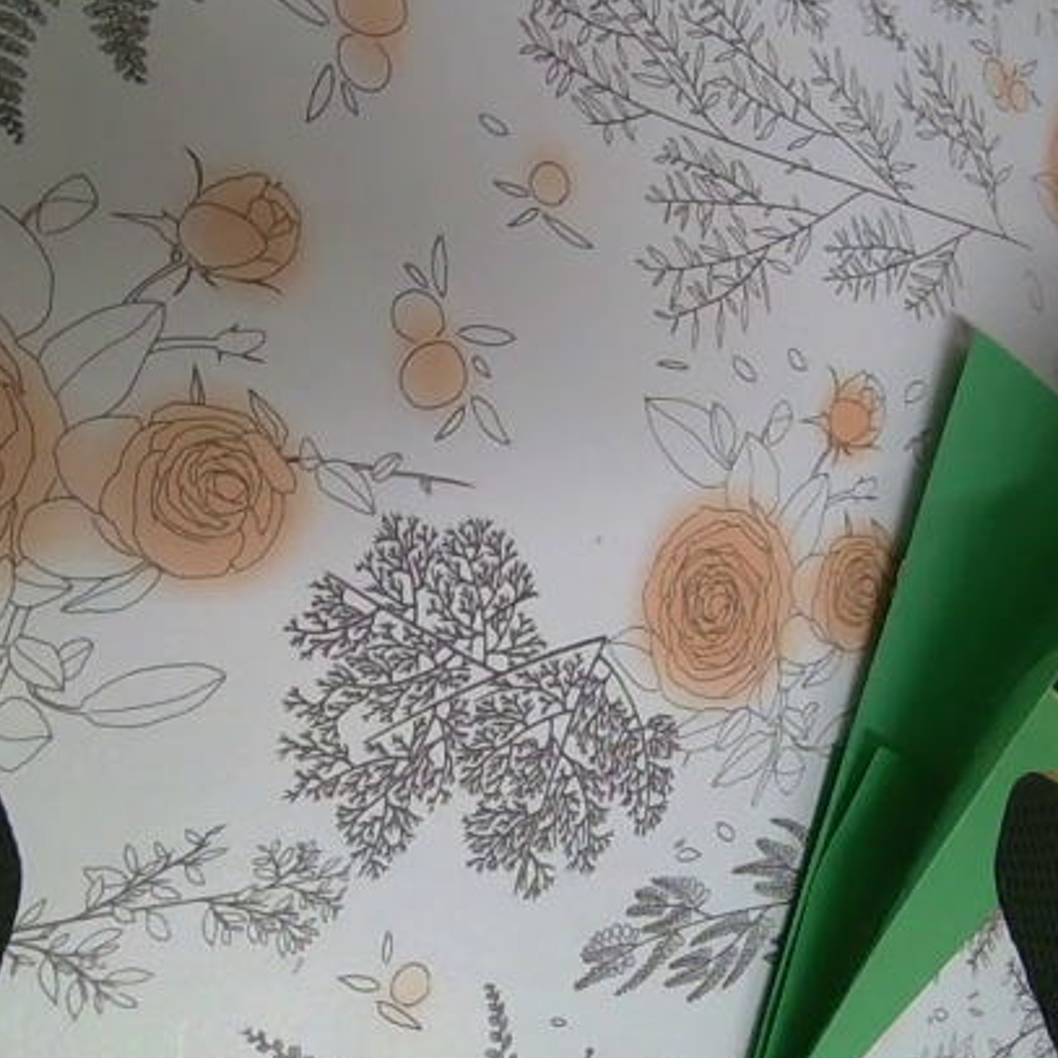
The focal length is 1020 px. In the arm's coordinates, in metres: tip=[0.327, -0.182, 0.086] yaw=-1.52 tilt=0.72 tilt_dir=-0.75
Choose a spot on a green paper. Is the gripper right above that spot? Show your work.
Green paper: at (1033, 505)
Going straight down, the gripper lands at: (251, 693)
Gap right in the picture ≈ 0.197 m
Gap up in the picture ≈ 0.024 m
Picture right, in the arm's axes = (cos(yaw), sin(yaw)) = (cos(-1.52), sin(-1.52)) = (0.051, -0.999)
Picture up, in the arm's axes = (-sin(yaw), cos(yaw)) = (0.999, 0.051)
Move = gap right × picture right + gap up × picture up = 0.197 × (0.051, -0.999) + 0.024 × (0.999, 0.051) = (0.034, -0.196) m
Goal = tip + move = (0.327, -0.182) + (0.034, -0.196) = (0.361, -0.378) m
Distance to move = √(0.034² + (-0.196)²) = 0.199 m
Lined up (within 0.02 m)? 0.199 ≥ 0.02, so no
